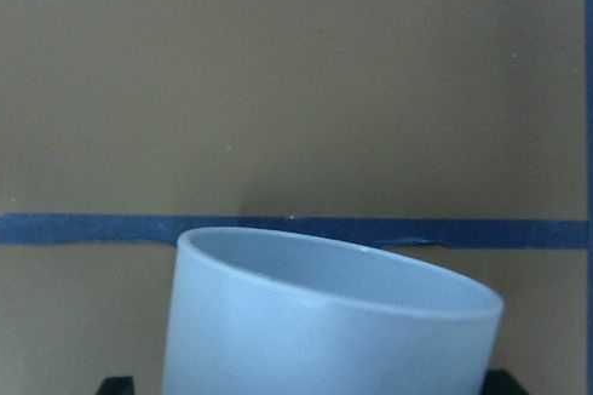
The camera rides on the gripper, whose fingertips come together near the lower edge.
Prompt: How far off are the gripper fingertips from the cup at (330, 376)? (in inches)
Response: The cup at (330, 376) is 2.0 in away.

